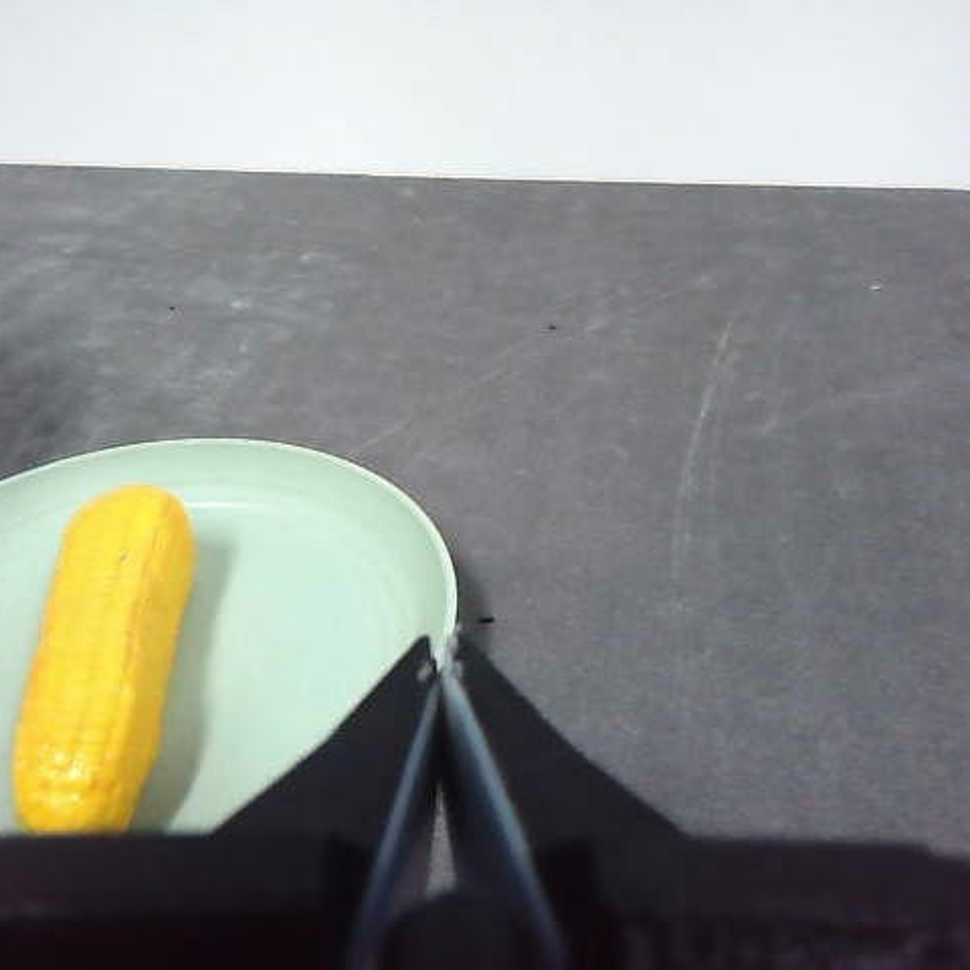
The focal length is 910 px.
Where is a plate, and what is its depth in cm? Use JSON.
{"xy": [326, 570], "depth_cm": 32.5}
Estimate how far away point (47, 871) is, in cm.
5.4
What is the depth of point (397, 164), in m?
0.76
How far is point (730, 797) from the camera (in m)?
0.25
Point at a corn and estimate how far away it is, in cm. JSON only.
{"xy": [87, 738], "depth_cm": 22.9}
